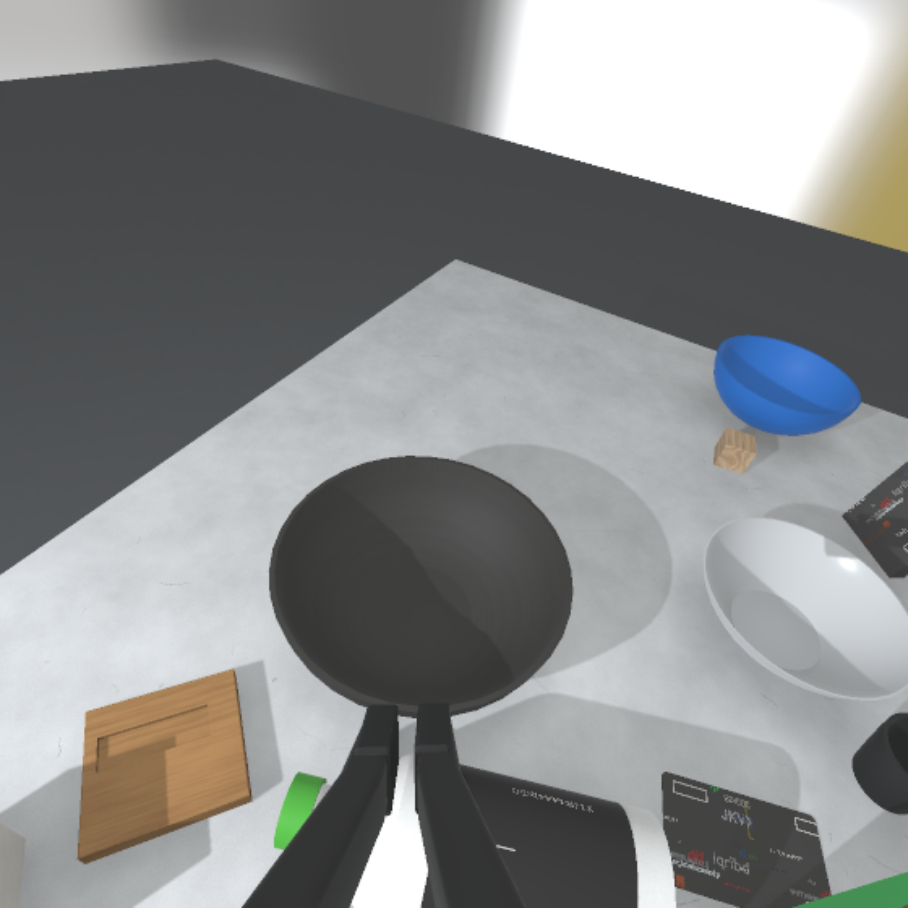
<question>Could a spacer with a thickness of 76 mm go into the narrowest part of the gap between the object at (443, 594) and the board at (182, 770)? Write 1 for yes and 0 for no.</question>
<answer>0</answer>
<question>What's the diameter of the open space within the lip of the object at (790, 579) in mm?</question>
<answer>134</answer>
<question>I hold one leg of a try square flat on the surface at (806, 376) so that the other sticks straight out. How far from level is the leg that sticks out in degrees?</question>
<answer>26</answer>
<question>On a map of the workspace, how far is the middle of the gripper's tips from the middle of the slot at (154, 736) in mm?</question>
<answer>136</answer>
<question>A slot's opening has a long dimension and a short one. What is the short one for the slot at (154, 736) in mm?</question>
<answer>17</answer>
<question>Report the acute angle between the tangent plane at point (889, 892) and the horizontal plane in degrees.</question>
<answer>90</answer>
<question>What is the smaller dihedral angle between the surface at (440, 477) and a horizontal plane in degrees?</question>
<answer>73</answer>
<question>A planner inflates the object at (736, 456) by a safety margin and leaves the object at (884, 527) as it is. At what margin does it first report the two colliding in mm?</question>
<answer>87</answer>
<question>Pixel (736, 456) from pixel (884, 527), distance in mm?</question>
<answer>124</answer>
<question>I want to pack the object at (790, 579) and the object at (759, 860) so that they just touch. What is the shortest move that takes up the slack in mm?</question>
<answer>65</answer>
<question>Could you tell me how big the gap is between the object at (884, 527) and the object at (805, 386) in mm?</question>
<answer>73</answer>
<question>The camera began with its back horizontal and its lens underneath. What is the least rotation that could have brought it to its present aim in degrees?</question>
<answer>47</answer>
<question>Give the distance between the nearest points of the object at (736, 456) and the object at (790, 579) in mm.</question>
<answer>102</answer>
